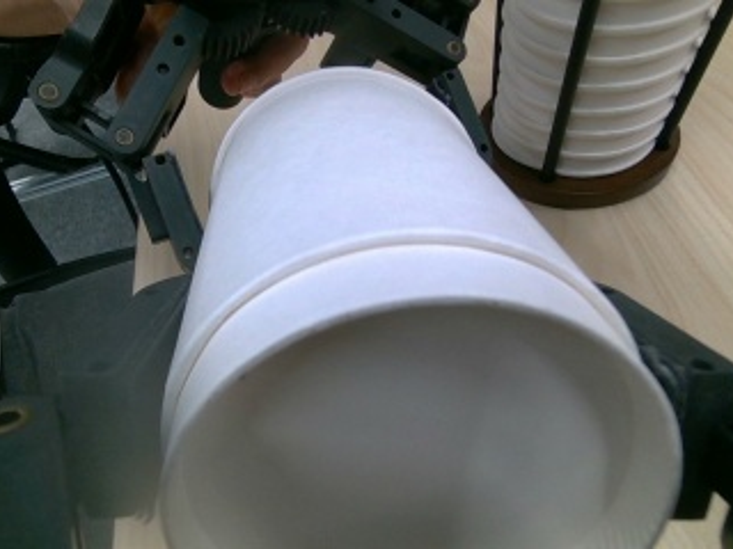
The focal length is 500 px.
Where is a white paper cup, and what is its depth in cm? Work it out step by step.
Pixel: (418, 406)
Endpoints: (188, 308), (610, 308)
Span in pixels = 610 - 188 = 422 px
Physical span ≈ 5.4 cm
Distance from the camera = focal length · physical span / span in pixels = 500 · 5.4 / 422 = 6.4 cm
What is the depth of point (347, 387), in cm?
6.7
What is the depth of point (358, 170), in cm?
7.2
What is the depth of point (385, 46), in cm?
16.9
